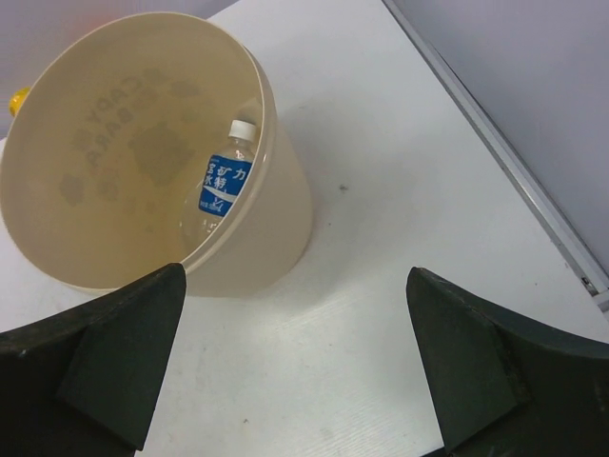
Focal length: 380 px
Along the approach direction, how far is the blue label seen at (226, 173) past the fingertips?
The blue label seen at (226, 173) is 23.8 cm ahead.
Is the beige bin seen at (117, 130) positioned to the left or right of the gripper in this frame?
Left!
How far ahead of the fingertips, in the direction they point, is the beige bin seen at (117, 130)?
Around 25.4 cm to go.
Relative to where the hand is now, is the blue label seen at (226, 173) left or right?
Pretty sure it's left.
